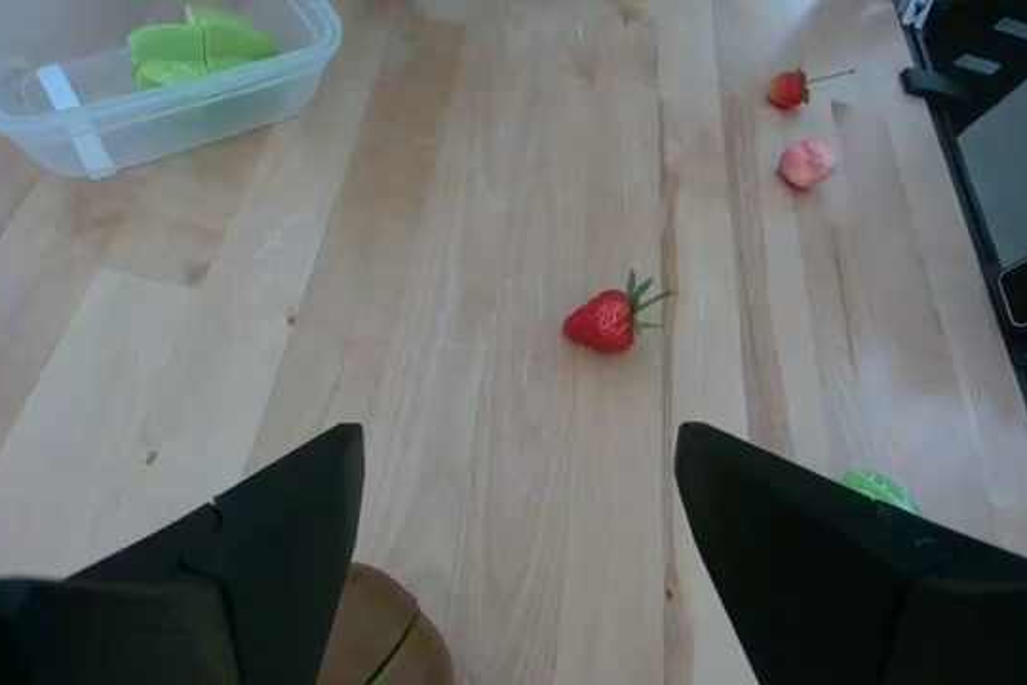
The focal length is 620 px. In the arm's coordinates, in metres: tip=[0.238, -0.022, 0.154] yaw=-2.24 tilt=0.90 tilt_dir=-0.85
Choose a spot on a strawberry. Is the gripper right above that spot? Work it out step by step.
Strawberry: at (603, 324)
Spot straight below the gripper: (410, 595)
Error right in the image ≈ 0.085 m
Error up in the image ≈ 0.122 m
Image right, in the arm's axes = (cos(yaw), sin(yaw)) = (cos(-2.24), sin(-2.24)) = (-0.620, -0.784)
Image up, in the arm's axes = (-sin(yaw), cos(yaw)) = (0.784, -0.620)
Move = error right × image right + error up × image up = 0.085 × (-0.620, -0.784) + 0.122 × (0.784, -0.620) = (0.043, -0.142) m
Goal = tip + move = (0.238, -0.022) + (0.043, -0.142) = (0.281, -0.164) m
Distance to move = √(0.043² + (-0.142)²) = 0.148 m
Lined up (within 0.02 m)? 0.148 ≥ 0.02, so no
